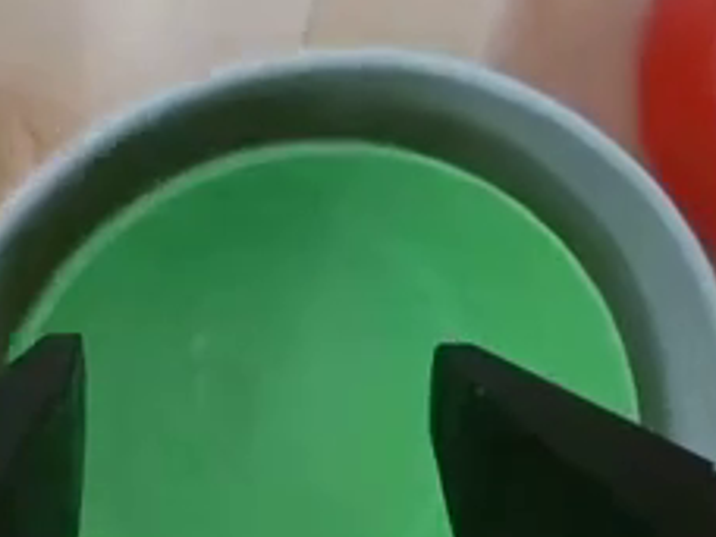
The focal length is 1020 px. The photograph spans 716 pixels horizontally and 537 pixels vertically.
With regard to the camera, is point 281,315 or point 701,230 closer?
point 281,315

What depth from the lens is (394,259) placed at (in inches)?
8.96

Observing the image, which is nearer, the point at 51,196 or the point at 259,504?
the point at 51,196

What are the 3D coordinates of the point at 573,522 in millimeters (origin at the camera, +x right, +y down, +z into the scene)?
(16, 19, 82)

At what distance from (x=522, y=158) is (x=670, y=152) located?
7.8cm

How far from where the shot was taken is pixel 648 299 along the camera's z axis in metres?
0.20

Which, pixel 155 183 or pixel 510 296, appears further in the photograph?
pixel 510 296

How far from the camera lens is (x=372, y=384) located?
9.29 inches

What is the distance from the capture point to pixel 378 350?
9.25 inches

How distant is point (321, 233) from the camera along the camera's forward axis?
222 millimetres

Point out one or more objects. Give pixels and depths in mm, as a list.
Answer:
- white bowl (664, 271): 197 mm
- green bowl (318, 368): 231 mm

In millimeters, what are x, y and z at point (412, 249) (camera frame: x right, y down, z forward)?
(11, -4, 225)

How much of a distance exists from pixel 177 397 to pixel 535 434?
0.14 meters

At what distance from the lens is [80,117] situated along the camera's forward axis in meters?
0.22

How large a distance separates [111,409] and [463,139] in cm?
9.4

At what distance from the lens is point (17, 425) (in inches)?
3.17

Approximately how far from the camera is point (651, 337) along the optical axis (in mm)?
205

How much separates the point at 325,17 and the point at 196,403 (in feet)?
0.30
